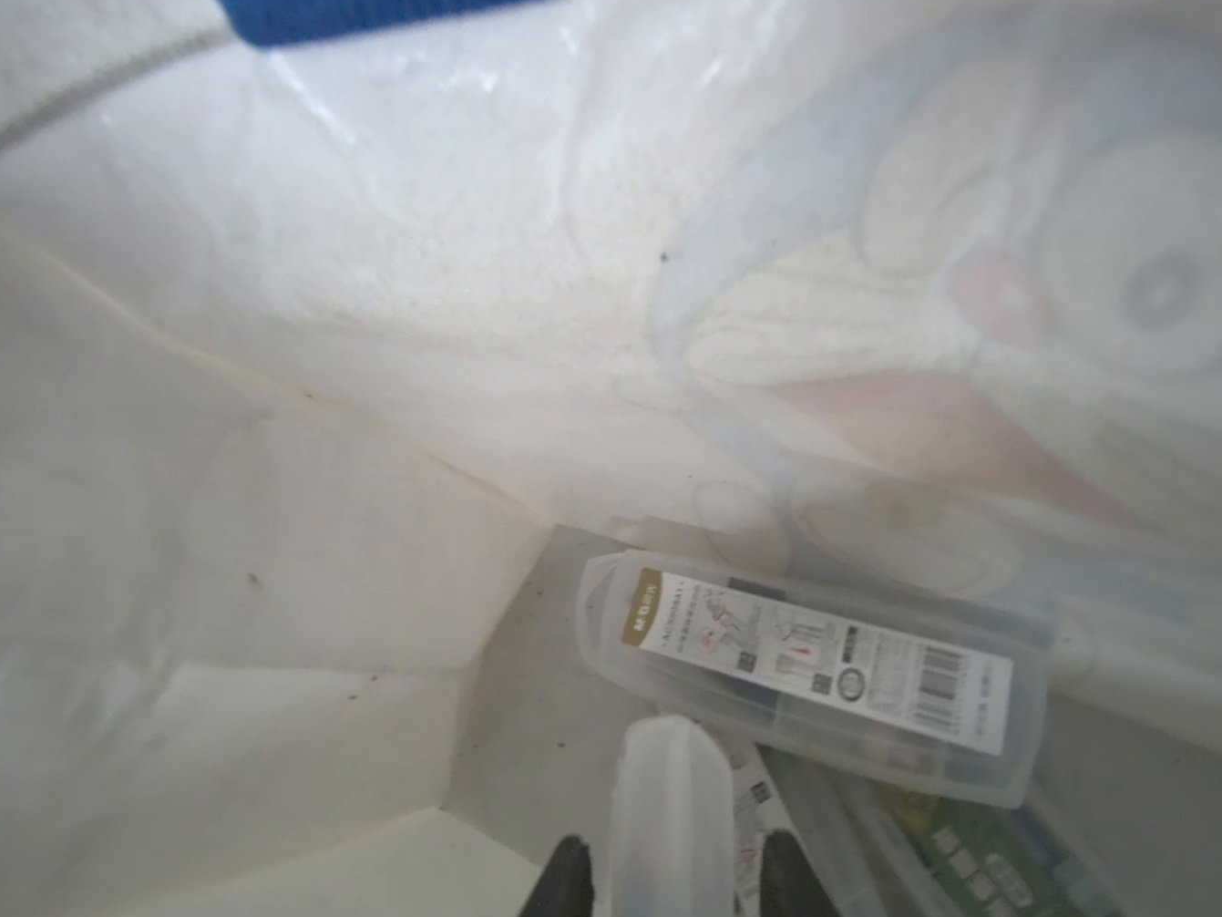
Tip to tip, the printed barcode label at (929, 686) measures about 11.0 centimetres.
The printed barcode label at (929, 686) has a depth from the camera of 16.8 centimetres.
